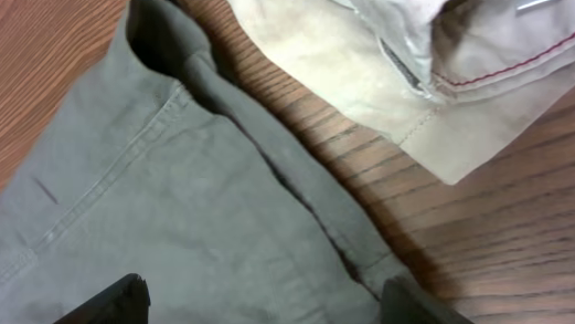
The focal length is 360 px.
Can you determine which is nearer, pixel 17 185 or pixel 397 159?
pixel 397 159

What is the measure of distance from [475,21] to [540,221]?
0.10 meters

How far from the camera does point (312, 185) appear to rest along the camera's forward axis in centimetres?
20.1

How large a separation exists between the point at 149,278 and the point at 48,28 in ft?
0.71

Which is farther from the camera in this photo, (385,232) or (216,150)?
(216,150)

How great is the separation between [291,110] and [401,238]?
90 millimetres

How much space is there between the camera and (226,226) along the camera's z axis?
22.5cm

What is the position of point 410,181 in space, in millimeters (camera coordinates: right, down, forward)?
(61, 10, 184)

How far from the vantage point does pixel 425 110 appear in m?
0.14

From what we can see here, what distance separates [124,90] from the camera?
21.3 cm

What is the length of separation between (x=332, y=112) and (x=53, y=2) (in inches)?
9.55

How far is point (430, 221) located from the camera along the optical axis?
184mm

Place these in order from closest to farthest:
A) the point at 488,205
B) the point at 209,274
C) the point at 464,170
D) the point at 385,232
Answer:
the point at 464,170 → the point at 488,205 → the point at 385,232 → the point at 209,274

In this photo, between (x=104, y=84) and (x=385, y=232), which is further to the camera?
(x=104, y=84)

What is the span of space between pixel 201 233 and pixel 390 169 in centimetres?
12.6

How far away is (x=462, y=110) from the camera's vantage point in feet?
0.45

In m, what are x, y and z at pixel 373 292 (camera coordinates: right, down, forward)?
(0.047, 0.072, 0.200)

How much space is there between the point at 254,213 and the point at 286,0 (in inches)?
4.69

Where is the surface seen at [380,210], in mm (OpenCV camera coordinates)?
(49, 26, 193)

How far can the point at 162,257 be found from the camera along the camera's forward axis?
252 mm

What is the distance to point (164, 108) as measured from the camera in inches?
8.40

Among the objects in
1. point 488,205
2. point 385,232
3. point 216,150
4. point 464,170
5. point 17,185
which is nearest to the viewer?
point 464,170

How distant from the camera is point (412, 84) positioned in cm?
13.5
